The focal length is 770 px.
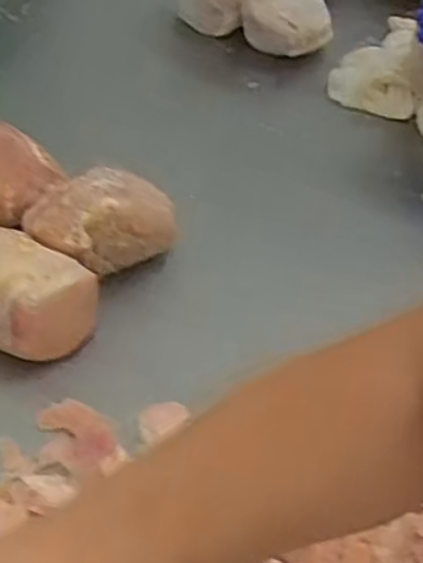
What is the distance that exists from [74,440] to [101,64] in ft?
2.17

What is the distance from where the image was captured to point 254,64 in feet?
3.57

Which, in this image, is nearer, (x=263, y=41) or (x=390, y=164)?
(x=390, y=164)

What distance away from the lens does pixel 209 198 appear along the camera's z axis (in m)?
1.01

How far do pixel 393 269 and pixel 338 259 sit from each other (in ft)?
0.20

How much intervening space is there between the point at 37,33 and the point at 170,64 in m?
0.22

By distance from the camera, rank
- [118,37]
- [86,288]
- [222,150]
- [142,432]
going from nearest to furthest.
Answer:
1. [142,432]
2. [86,288]
3. [222,150]
4. [118,37]

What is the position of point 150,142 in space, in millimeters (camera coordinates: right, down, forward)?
(-84, -191, 1046)

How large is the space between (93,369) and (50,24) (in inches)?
25.63

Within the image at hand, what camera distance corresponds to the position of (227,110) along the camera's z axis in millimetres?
1046

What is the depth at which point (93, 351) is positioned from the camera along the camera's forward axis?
0.73m

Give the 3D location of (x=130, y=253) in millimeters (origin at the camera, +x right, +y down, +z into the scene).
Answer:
(-79, -27, 747)

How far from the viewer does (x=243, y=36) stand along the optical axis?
3.668 ft

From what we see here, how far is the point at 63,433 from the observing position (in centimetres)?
64.3

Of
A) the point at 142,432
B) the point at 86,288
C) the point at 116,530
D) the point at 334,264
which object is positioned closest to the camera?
the point at 116,530

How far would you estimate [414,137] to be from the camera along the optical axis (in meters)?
0.93

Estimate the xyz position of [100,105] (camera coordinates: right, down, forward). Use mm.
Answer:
(-160, -253, 1094)

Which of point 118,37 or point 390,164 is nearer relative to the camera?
point 390,164

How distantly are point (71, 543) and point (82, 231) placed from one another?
1.425 ft

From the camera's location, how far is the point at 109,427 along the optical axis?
64.3 centimetres

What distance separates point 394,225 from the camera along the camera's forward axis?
83.7 centimetres

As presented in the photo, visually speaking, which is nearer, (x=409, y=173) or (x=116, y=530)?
(x=116, y=530)

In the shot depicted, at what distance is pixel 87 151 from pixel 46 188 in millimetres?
264
